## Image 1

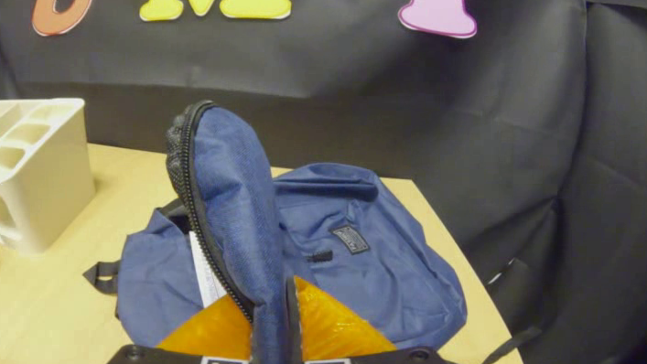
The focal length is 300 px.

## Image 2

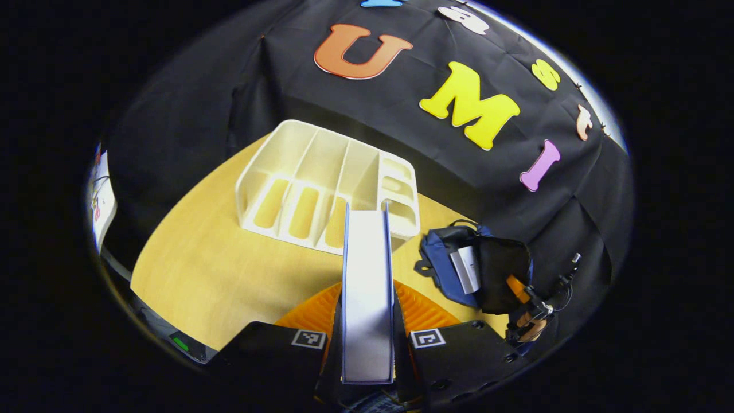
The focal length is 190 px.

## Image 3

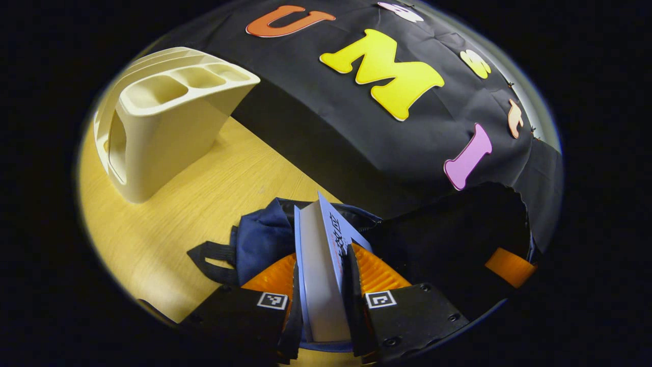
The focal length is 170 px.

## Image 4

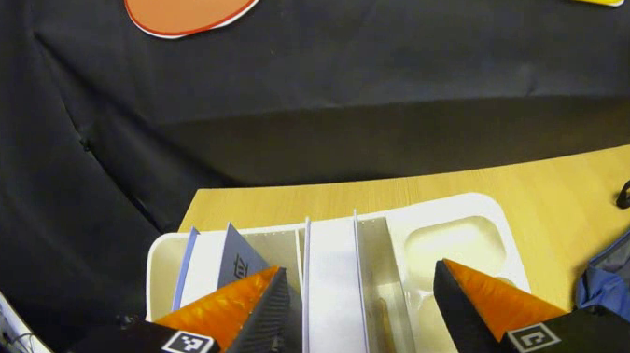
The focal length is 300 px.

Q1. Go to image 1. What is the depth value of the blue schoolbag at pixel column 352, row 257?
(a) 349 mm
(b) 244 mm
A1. (a)

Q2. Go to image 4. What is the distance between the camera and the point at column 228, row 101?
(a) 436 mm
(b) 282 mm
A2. (a)

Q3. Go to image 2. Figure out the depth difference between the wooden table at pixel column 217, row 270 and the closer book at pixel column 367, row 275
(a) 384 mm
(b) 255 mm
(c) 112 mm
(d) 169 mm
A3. (c)

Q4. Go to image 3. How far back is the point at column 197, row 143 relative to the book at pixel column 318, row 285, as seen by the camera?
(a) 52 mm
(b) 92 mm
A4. (b)

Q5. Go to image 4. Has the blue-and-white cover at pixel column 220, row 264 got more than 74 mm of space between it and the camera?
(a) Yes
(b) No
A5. (a)

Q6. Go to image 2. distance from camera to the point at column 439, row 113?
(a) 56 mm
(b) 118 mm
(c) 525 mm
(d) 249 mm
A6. (c)

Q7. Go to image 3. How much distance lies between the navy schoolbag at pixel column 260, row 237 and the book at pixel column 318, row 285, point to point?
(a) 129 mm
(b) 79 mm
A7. (a)

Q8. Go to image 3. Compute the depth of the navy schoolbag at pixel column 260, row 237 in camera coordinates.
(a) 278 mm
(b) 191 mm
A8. (b)

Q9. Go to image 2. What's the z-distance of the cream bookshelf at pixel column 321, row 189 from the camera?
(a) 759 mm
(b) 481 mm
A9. (b)

